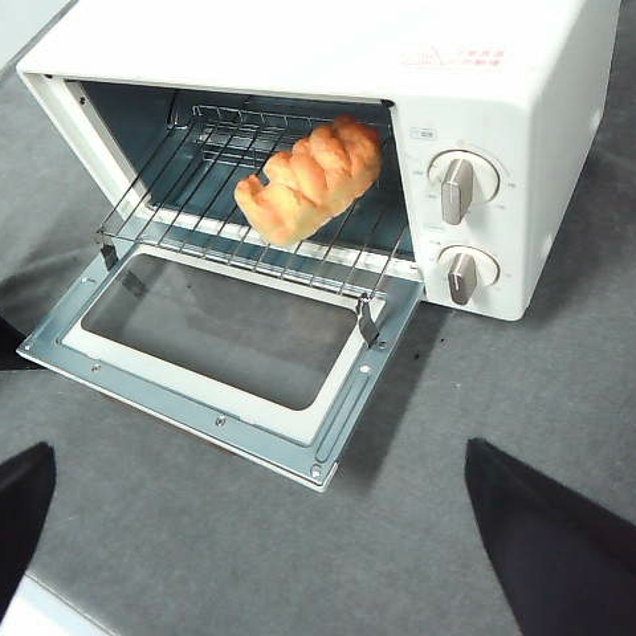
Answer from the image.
[request] What's the minimum gripper opening that fits around the golden-orange bread at x=330, y=166?
[reply] 53 mm
[request] For the golden-orange bread at x=330, y=166 and the oven at x=253, y=343, which is farther from the camera?
[reply] the oven
[request] What is the maximum extent of the golden-orange bread at x=330, y=166?
[reply] 105 mm
